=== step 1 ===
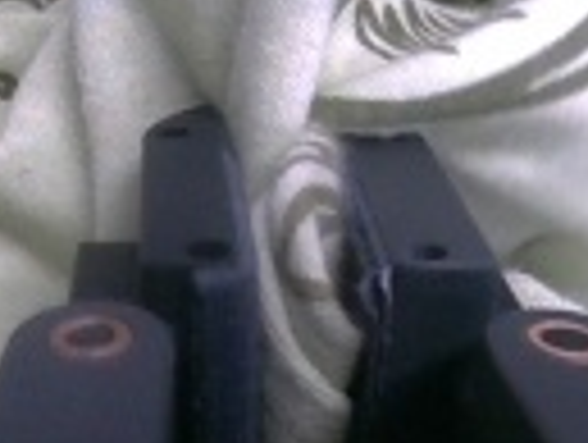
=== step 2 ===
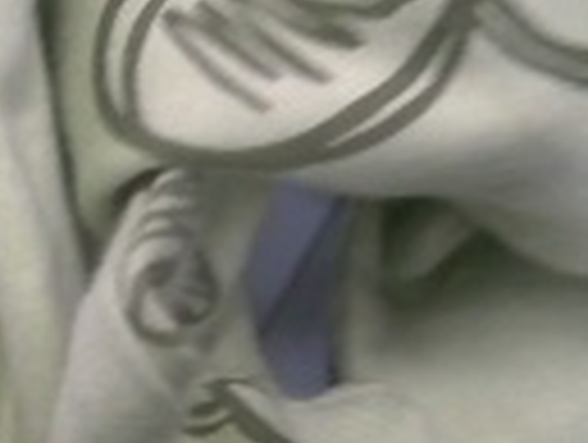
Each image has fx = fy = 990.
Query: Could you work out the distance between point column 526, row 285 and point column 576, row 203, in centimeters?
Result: 3.5
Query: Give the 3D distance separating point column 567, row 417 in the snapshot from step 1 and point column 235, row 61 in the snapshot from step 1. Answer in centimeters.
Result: 4.8
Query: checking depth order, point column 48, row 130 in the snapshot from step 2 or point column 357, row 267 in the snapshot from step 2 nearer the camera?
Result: point column 48, row 130 in the snapshot from step 2
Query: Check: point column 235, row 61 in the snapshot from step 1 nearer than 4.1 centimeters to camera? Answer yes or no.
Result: No
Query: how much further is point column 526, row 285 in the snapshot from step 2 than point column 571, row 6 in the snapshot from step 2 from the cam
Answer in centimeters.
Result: 4.0
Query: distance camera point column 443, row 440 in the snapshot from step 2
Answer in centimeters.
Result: 14.4
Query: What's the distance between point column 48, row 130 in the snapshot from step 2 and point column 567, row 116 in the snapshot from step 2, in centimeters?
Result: 6.0
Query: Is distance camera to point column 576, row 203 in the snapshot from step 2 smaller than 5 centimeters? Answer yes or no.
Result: No
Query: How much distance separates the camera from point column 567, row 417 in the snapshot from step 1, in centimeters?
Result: 7.3
